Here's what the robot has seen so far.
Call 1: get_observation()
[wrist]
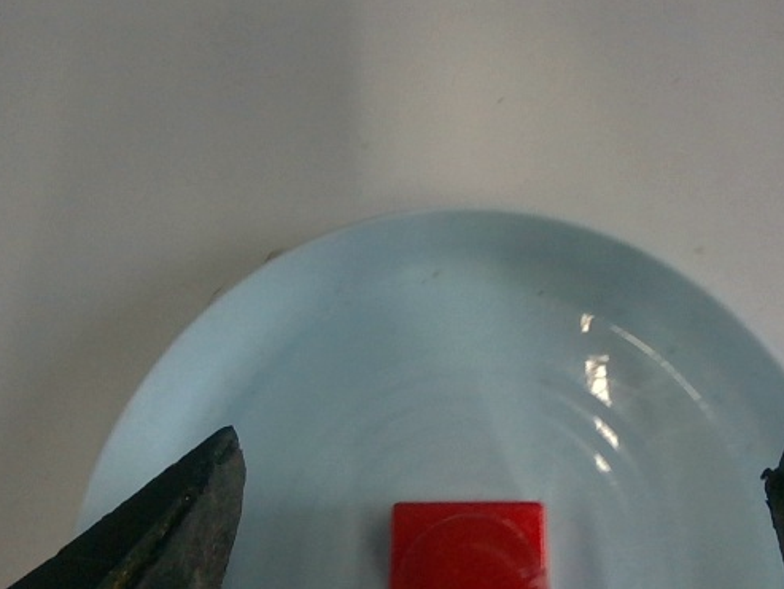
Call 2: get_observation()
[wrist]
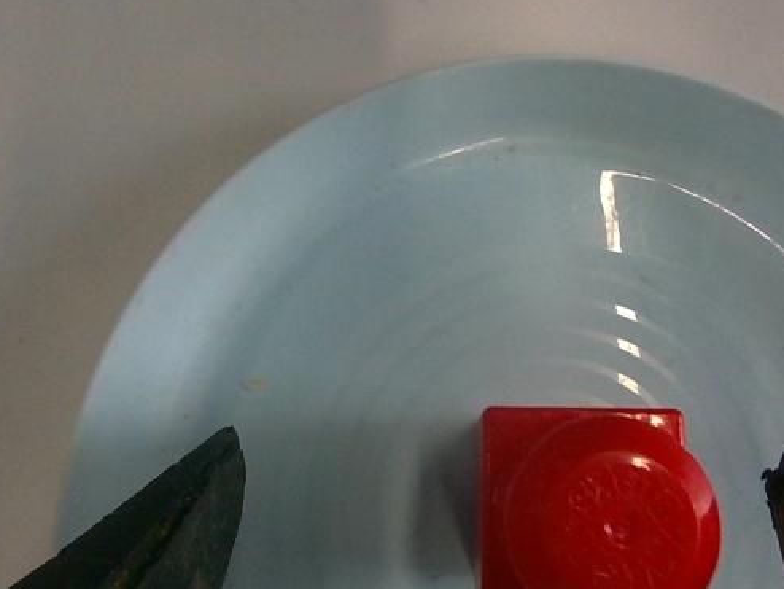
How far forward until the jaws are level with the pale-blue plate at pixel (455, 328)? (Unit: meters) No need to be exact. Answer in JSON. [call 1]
{"answer_m": 0.08}
